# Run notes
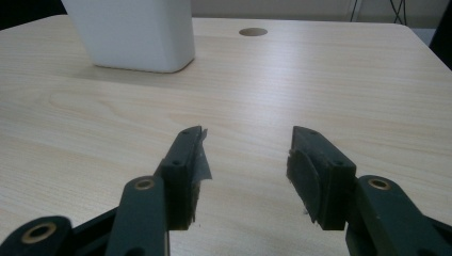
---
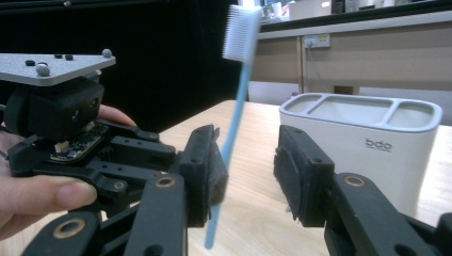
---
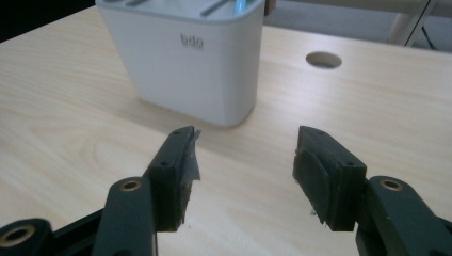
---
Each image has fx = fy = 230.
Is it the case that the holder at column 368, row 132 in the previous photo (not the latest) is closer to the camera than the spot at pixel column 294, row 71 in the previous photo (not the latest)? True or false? true
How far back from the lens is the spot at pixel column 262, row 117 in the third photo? roughly 10.1 inches
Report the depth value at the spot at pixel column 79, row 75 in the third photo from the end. roughly 12.2 inches
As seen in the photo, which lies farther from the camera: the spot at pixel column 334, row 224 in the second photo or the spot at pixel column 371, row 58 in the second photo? the spot at pixel column 371, row 58 in the second photo
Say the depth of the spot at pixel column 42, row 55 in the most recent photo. roughly 15.2 inches
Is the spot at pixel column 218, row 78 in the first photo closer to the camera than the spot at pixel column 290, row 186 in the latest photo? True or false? false
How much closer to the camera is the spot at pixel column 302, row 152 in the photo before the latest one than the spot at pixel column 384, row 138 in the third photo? 5.9 inches
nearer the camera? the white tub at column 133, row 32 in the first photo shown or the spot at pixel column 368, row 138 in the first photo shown the spot at pixel column 368, row 138 in the first photo shown
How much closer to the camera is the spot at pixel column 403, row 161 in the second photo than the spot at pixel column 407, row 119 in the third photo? 1.4 inches
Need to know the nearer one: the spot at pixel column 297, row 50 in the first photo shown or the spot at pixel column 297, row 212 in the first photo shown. the spot at pixel column 297, row 212 in the first photo shown
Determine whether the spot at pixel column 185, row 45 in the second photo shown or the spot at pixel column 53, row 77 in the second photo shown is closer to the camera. the spot at pixel column 53, row 77 in the second photo shown
